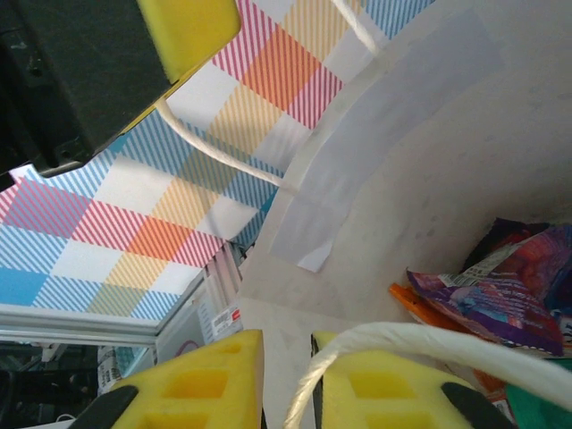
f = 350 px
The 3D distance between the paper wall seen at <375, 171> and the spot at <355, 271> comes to 0.067 m.
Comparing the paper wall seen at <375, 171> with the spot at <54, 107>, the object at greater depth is the paper wall seen at <375, 171>.
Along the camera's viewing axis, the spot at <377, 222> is 0.226 m out.
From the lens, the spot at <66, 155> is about 0.118 m away.
